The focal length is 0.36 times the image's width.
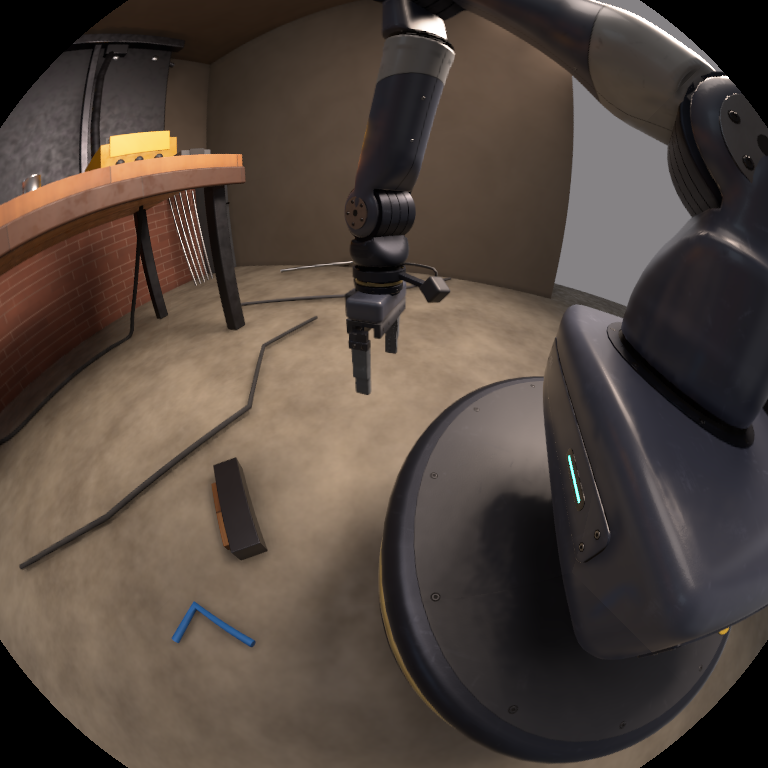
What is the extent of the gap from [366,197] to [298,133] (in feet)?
7.53

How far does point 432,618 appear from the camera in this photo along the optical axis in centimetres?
16.4

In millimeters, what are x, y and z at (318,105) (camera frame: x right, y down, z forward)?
(-504, -2144, 1327)

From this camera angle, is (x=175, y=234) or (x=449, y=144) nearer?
(x=449, y=144)

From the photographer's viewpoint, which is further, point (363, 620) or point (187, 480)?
point (187, 480)

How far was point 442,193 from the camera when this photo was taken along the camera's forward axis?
1.55m

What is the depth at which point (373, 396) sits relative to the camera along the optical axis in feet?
2.61

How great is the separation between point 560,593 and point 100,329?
2.82 m

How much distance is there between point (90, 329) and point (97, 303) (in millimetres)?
214

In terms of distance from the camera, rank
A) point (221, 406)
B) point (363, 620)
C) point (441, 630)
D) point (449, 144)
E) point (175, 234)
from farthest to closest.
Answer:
point (175, 234), point (449, 144), point (221, 406), point (363, 620), point (441, 630)

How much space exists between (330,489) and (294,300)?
117.0 centimetres

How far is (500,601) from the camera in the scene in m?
0.17

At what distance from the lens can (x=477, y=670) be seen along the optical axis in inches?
4.81

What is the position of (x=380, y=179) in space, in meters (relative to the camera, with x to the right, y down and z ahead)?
(-0.004, -0.216, 0.239)

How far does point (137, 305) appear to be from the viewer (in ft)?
5.55

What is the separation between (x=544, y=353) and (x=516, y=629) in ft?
3.60

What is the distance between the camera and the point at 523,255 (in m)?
1.60

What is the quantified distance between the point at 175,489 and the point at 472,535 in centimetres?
64.7

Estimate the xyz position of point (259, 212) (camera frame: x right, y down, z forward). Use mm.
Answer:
(-1141, -1571, 2035)

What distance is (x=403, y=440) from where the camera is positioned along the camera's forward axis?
0.66 meters

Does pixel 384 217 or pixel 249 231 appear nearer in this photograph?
pixel 384 217

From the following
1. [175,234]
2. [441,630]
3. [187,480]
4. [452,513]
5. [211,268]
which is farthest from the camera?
[211,268]

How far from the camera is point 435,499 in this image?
26.0 cm
